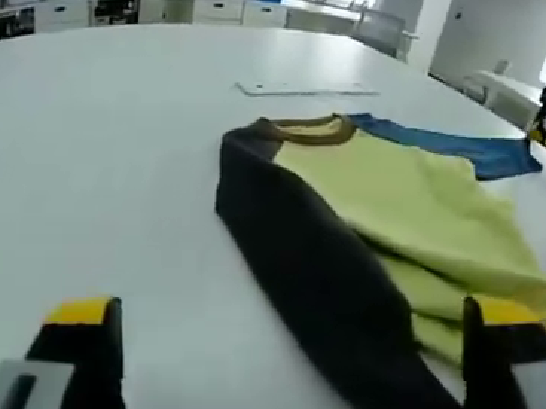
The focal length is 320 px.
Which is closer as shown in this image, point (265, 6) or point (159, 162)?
point (159, 162)

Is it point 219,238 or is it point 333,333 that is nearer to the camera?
point 333,333

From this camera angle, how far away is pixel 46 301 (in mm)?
151

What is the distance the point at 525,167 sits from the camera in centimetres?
44.5

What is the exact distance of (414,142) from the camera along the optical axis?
0.412m

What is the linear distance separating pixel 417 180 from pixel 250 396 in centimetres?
27.9

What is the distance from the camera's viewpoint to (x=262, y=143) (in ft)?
1.054

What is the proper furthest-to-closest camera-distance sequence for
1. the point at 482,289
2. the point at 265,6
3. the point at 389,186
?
1. the point at 265,6
2. the point at 389,186
3. the point at 482,289

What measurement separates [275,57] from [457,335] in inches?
25.40

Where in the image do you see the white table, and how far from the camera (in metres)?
(23, 179), 0.220 metres

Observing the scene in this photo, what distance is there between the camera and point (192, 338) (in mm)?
161

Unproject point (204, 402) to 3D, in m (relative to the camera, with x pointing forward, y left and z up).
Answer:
(0.134, 0.035, -0.101)

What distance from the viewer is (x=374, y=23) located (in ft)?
8.395

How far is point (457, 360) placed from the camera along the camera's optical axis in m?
0.160

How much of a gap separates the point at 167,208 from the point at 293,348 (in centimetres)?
14.0

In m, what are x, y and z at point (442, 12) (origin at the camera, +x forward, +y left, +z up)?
(3.524, -2.523, 2.797)

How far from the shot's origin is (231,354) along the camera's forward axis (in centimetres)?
15.8

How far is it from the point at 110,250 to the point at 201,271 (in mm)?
65

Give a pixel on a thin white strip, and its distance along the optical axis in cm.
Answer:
(307, 89), 50.2 cm
